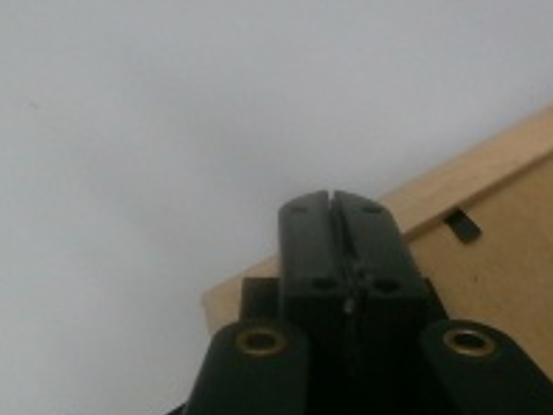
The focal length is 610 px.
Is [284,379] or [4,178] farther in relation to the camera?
[4,178]

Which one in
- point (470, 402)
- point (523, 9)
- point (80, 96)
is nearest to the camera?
point (470, 402)

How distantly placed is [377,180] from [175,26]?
7.7 cm

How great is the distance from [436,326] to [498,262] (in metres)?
0.072

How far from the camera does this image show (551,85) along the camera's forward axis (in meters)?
0.174

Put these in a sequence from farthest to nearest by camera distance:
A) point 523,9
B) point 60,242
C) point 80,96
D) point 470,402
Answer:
point 523,9
point 80,96
point 60,242
point 470,402

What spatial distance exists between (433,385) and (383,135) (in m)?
0.104

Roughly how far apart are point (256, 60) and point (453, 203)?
69 mm

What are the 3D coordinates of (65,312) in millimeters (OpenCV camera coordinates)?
(-47, 23, 135)

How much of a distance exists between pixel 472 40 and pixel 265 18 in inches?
2.45

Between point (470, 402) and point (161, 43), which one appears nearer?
point (470, 402)

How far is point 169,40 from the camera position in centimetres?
17.8

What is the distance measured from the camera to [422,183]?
0.503 ft

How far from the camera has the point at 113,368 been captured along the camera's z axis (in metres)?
0.129

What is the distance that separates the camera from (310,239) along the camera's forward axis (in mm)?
93

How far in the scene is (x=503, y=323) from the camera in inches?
5.07

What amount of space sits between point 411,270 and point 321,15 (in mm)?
122

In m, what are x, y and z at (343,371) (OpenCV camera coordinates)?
(0.009, 0.021, 0.079)

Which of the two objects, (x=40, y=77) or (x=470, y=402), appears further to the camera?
(x=40, y=77)

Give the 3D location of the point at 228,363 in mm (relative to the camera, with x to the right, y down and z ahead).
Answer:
(-5, 18, 69)

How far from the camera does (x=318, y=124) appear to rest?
164mm

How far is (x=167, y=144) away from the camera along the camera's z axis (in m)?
0.159

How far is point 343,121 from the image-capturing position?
0.542 ft
